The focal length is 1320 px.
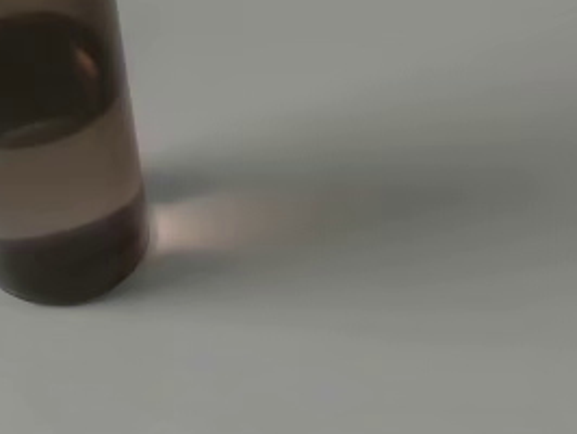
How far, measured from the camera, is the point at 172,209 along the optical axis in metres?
0.396

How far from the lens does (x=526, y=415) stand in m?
0.350

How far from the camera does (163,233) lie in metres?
0.391

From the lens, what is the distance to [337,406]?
352mm

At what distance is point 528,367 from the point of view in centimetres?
36.0
